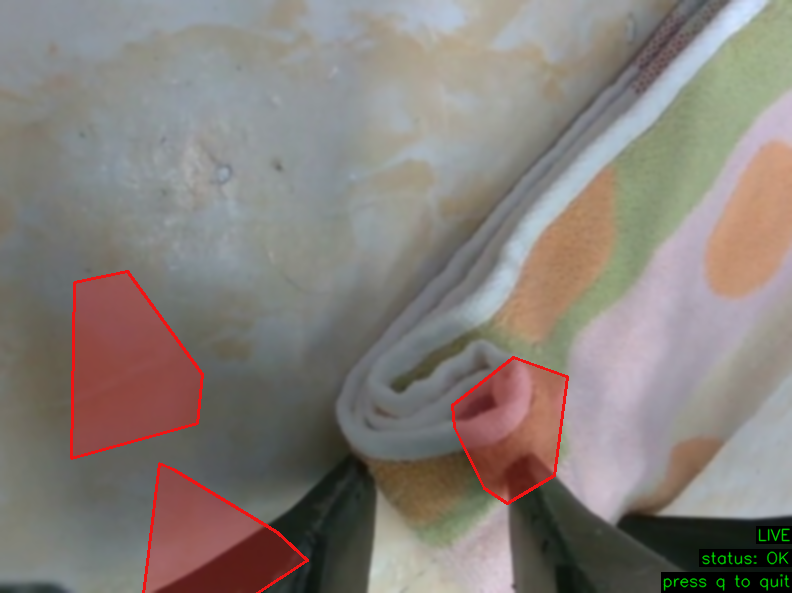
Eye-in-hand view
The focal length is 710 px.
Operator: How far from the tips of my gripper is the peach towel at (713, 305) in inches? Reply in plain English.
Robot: 4 inches, roughly.
